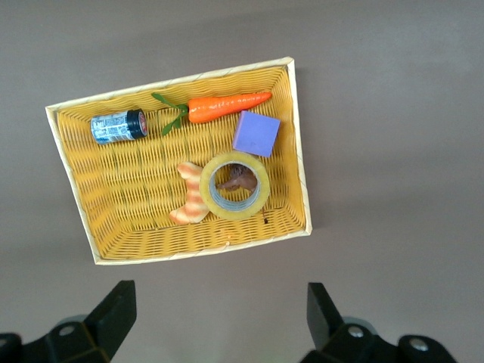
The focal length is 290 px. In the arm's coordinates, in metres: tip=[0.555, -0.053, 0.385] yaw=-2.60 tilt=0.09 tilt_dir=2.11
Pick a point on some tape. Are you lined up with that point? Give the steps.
Tape: pixel (228, 209)
Spot straight below the gripper: (235, 175)
Gap right in the picture ≈ -0.012 m
Gap up in the picture ≈ -0.049 m
Picture right, in the arm's axes = (cos(yaw), sin(yaw)) = (cos(-2.60), sin(-2.60)) = (-0.857, -0.516)
Picture up, in the arm's axes = (-sin(yaw), cos(yaw)) = (0.516, -0.857)
Move = gap right * picture right + gap up * picture up = -0.012 * (-0.857, -0.516) + (-0.049) * (0.516, -0.857) = (-0.015, 0.048) m
Goal = tip + move = (0.555, -0.053) + (-0.015, 0.048) = (0.540, -0.005) m
Distance to move = sqrt((-0.015)^2 + 0.048^2) = 0.050 m
Lined up (within 0.02 m)? 0.050 >= 0.02, so no
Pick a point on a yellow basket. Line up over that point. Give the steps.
Yellow basket: pixel (126, 184)
Spot straight below the gripper: (235, 175)
Gap right in the picture ≈ -0.202 m
Gap up in the picture ≈ -0.020 m
Picture right, in the arm's axes = (cos(yaw), sin(yaw)) = (cos(-2.60), sin(-2.60)) = (-0.857, -0.516)
Picture up, in the arm's axes = (-sin(yaw), cos(yaw)) = (0.516, -0.857)
Move = gap right * picture right + gap up * picture up = -0.202 * (-0.857, -0.516) + (-0.020) * (0.516, -0.857) = (0.163, 0.121) m
Goal = tip + move = (0.555, -0.053) + (0.163, 0.121) = (0.718, 0.068) m
Distance to move = sqrt(0.163^2 + 0.121^2) = 0.203 m
Lined up to begin with (within 0.02 m)? 0.203 >= 0.02, so no
